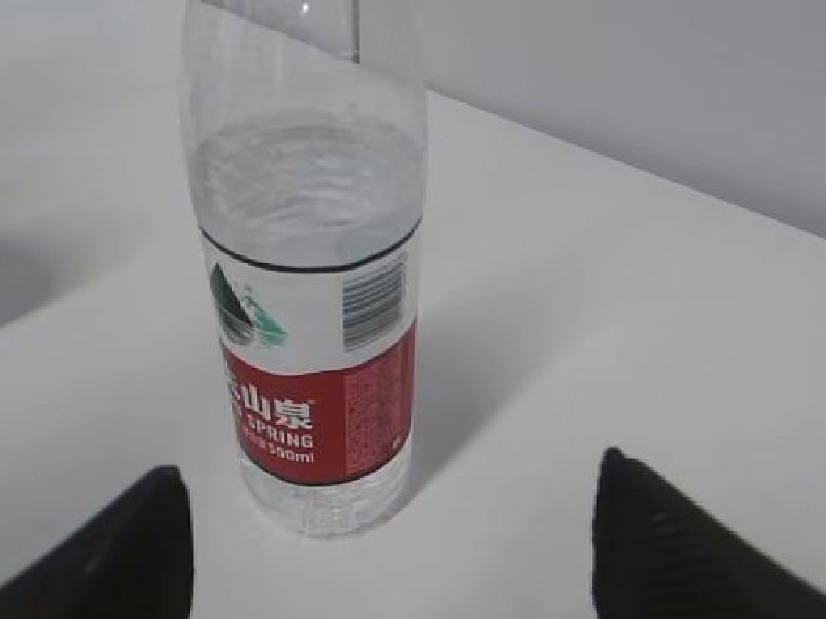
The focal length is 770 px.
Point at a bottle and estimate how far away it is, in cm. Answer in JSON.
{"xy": [306, 93], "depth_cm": 16.8}
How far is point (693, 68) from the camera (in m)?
0.435
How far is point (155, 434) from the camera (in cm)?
30.7
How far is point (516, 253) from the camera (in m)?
0.409
